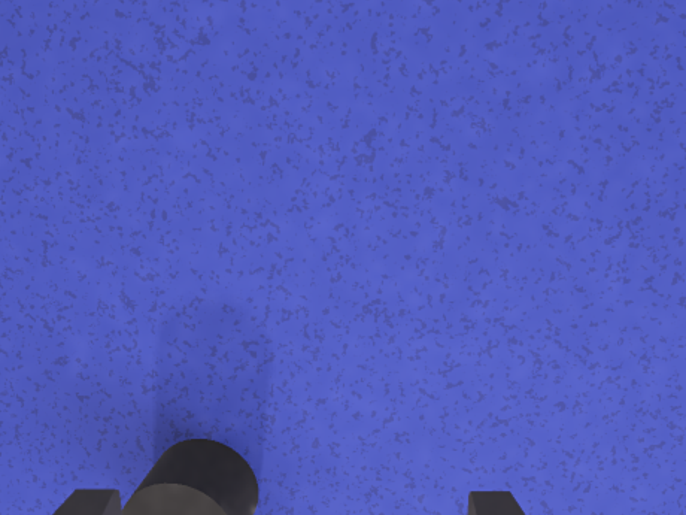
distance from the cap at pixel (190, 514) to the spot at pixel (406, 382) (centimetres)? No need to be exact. 6 cm
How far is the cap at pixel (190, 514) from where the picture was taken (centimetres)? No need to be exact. 18 cm
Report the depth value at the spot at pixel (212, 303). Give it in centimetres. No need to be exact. 19 cm
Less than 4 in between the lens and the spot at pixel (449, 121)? no
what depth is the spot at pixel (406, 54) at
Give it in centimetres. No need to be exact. 17 cm
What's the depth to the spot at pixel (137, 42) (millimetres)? 173 mm
